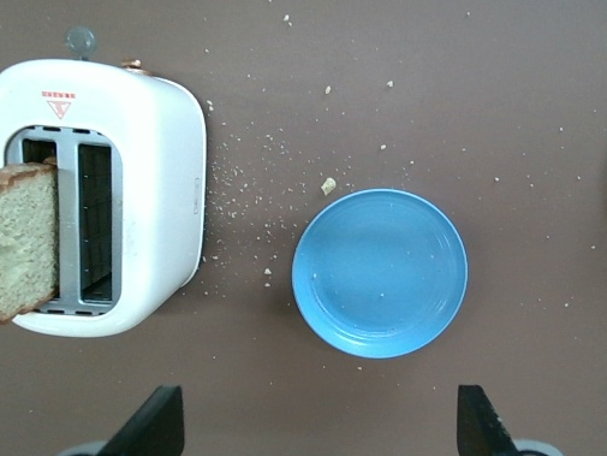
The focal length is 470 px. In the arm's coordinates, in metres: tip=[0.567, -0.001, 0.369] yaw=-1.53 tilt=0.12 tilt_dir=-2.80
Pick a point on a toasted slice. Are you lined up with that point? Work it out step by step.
Toasted slice: at (9, 211)
Going straight down, the gripper lands at: (330, 212)
Error right in the image ≈ -0.220 m
Error up in the image ≈ 0.041 m
Image right, in the arm's axes = (cos(yaw), sin(yaw)) = (cos(-1.53), sin(-1.53)) = (0.041, -0.999)
Image up, in the arm's axes = (-sin(yaw), cos(yaw)) = (0.999, 0.041)
Move = error right * image right + error up * image up = -0.220 * (0.041, -0.999) + 0.041 * (0.999, 0.041) = (0.032, 0.221) m
Goal = tip + move = (0.567, -0.001) + (0.032, 0.221) = (0.599, 0.220) m
Distance to move = sqrt(0.032^2 + 0.221^2) = 0.223 m
Lined up (within 0.02 m)? 0.223 >= 0.02, so no
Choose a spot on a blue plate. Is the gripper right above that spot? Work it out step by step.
Blue plate: at (380, 261)
Going straight down, the gripper lands at: (330, 212)
Error right in the image ≈ 0.056 m
Error up in the image ≈ -0.062 m
Image right, in the arm's axes = (cos(yaw), sin(yaw)) = (cos(-1.53), sin(-1.53)) = (0.041, -0.999)
Image up, in the arm's axes = (-sin(yaw), cos(yaw)) = (0.999, 0.041)
Move = error right * image right + error up * image up = 0.056 * (0.041, -0.999) + (-0.062) * (0.999, 0.041) = (-0.060, -0.058) m
Goal = tip + move = (0.567, -0.001) + (-0.060, -0.058) = (0.507, -0.059) m
Distance to move = sqrt((-0.060)^2 + (-0.058)^2) = 0.083 m
Lined up (within 0.02 m)? 0.083 >= 0.02, so no
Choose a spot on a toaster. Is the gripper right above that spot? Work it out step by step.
Toaster: at (122, 130)
Going straight down, the gripper lands at: (330, 212)
Error right in the image ≈ -0.153 m
Error up in the image ≈ 0.093 m
Image right, in the arm's axes = (cos(yaw), sin(yaw)) = (cos(-1.53), sin(-1.53)) = (0.041, -0.999)
Image up, in the arm's axes = (-sin(yaw), cos(yaw)) = (0.999, 0.041)
Move = error right * image right + error up * image up = -0.153 * (0.041, -0.999) + 0.093 * (0.999, 0.041) = (0.087, 0.157) m
Goal = tip + move = (0.567, -0.001) + (0.087, 0.157) = (0.654, 0.156) m
Distance to move = sqrt(0.087^2 + 0.157^2) = 0.179 m
Lined up (within 0.02 m)? 0.179 >= 0.02, so no
